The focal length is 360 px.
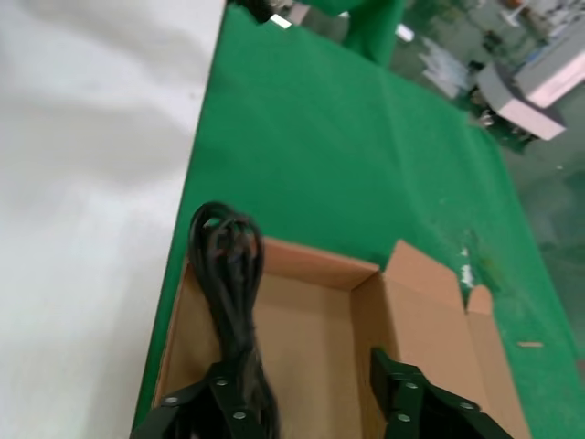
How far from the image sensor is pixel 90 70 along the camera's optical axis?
14.45 inches

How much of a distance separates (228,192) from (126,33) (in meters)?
0.237

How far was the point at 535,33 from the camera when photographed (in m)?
4.743

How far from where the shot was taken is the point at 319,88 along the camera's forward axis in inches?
21.72

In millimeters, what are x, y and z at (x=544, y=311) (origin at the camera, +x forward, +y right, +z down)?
(524, 369, 132)

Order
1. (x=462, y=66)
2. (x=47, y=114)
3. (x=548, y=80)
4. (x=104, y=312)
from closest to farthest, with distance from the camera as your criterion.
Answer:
(x=104, y=312) → (x=47, y=114) → (x=548, y=80) → (x=462, y=66)

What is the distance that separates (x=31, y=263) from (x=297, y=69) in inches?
17.42

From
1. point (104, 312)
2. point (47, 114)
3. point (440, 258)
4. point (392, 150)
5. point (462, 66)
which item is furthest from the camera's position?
point (462, 66)

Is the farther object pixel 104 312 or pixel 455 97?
pixel 455 97

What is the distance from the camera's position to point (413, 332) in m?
0.334

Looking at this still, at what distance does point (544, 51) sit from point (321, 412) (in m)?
3.050

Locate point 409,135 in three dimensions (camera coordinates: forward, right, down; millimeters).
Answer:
(604, 194, -145)

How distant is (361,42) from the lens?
1284mm

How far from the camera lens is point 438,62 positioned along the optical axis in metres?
2.850

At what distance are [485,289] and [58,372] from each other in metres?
0.470

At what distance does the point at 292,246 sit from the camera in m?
0.315

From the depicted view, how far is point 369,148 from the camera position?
53.1cm

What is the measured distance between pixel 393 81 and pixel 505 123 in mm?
2545

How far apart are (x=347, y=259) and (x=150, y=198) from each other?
0.625ft

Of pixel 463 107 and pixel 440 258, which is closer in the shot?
pixel 440 258

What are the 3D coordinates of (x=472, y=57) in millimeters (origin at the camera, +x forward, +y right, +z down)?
(3293, 1650, -1529)

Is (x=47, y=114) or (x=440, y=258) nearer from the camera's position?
(x=47, y=114)

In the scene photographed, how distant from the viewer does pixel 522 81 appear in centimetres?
256.0
